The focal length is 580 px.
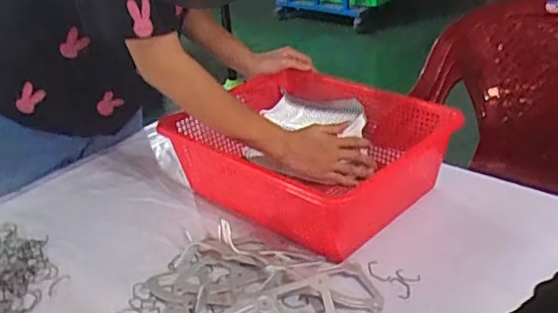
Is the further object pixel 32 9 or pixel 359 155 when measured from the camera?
pixel 359 155

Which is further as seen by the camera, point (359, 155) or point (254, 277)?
point (359, 155)

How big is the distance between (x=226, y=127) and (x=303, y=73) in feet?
0.71

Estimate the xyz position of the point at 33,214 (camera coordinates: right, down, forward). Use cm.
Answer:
(-39.6, 9.3, 93.7)

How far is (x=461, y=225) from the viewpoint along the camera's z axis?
2.728 feet

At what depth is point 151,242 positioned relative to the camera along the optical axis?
0.84 m

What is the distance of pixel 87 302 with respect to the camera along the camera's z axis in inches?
29.84

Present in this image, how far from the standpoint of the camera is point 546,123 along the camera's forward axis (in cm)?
123.9

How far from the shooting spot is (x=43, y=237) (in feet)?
2.85

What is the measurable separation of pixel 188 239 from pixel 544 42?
0.90m

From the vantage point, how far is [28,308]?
2.453ft

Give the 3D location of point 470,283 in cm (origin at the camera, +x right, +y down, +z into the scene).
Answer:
(23.9, 15.9, 72.7)

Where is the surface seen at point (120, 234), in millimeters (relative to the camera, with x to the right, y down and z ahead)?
(-234, 116, 860)

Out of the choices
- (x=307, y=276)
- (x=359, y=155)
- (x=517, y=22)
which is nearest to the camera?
(x=307, y=276)

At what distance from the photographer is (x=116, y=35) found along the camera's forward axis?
86.4 cm

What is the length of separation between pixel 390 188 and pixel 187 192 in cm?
35.0

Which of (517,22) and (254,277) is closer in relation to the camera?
(254,277)

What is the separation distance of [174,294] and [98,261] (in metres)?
0.14

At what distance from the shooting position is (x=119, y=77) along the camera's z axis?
38.86 inches

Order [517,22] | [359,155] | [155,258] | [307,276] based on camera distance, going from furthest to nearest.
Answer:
[517,22] > [359,155] > [155,258] > [307,276]

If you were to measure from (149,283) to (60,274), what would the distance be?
135 millimetres

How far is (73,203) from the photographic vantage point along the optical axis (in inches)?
37.59

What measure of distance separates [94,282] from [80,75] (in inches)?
14.72
